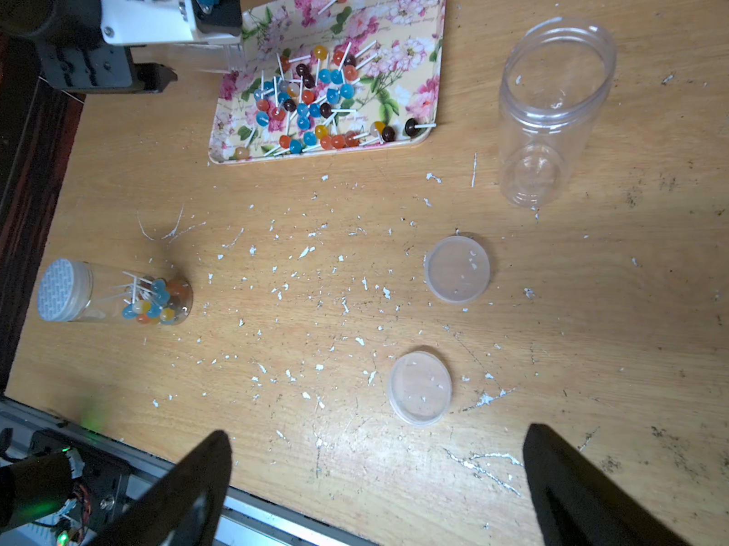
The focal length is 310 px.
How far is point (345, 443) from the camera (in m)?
0.281
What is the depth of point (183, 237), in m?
0.409
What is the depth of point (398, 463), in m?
0.261
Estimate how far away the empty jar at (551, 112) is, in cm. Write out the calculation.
Actual span ≈ 5.4 cm
Edges: (500, 88), (590, 131)
Span in the image = √((590 − 500)² + (131 − 88)²) = 100 px
Depth = focal length × actual span ÷ span in the image = 310 × 5.4 ÷ 100 = 16.7 cm
